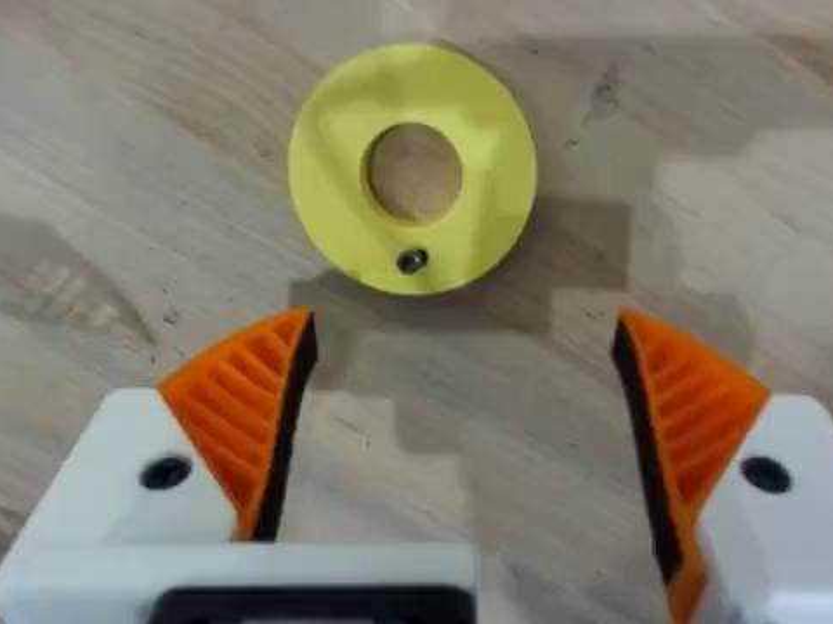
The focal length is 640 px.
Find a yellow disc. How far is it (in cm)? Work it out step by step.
Pixel: (412, 84)
Edge pixels: (412, 44), (412, 293)
Size in pixels = 293 - 44 = 249 px
True size ≈ 8.9 cm
Depth = focal length × true size / size in pixels = 640 × 8.9 / 249 = 22.9 cm
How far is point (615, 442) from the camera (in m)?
0.272
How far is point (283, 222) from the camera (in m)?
0.253
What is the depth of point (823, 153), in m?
0.237
